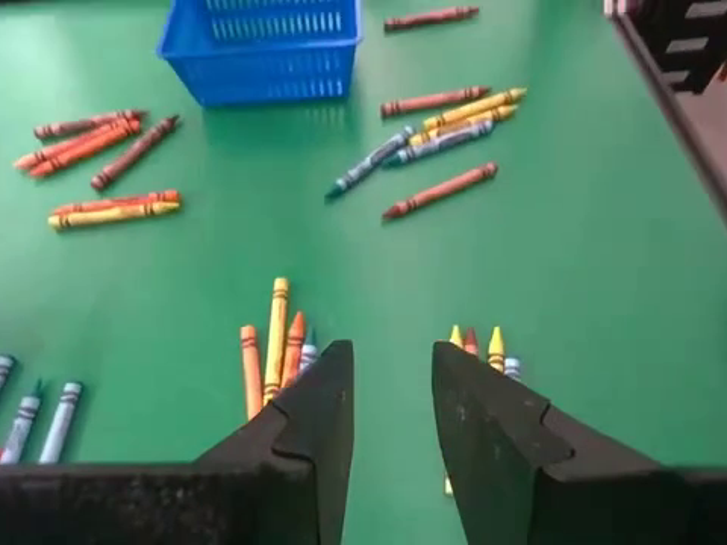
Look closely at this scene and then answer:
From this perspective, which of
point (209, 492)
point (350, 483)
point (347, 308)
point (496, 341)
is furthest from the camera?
point (347, 308)

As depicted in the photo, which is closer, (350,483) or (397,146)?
(350,483)

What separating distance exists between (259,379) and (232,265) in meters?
0.085

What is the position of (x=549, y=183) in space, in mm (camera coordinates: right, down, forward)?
(131, -63, 350)

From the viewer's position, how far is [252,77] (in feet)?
1.247

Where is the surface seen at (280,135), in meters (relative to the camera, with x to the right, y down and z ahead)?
(-0.065, -0.108, 0.386)

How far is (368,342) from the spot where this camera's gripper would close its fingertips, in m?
0.182

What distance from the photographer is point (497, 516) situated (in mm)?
71

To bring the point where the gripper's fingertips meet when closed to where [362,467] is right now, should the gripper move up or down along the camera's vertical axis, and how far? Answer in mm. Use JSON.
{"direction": "down", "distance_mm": 81}

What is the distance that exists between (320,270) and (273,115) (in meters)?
0.156

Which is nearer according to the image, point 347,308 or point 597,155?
point 347,308

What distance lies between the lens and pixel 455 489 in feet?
0.294

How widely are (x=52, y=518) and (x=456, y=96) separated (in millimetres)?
406

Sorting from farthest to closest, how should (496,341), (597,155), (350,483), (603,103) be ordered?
(603,103)
(597,155)
(496,341)
(350,483)

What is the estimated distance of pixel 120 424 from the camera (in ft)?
0.883

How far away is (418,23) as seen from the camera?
458 millimetres

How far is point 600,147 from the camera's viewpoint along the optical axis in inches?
14.43

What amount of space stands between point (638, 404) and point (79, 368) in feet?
1.049

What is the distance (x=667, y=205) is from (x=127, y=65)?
457mm

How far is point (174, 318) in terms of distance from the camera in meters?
0.303

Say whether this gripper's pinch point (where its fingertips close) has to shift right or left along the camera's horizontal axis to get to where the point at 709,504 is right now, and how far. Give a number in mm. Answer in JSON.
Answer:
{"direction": "right", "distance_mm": 18}

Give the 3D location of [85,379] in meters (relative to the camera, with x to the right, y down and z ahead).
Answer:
(-0.165, 0.063, 0.284)

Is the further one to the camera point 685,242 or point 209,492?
point 685,242

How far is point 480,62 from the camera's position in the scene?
1.398ft

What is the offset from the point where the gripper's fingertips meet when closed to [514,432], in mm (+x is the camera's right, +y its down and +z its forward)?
(13, 2, -43)

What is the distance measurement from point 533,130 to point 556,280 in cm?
13.4

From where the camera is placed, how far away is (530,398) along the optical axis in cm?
7.7
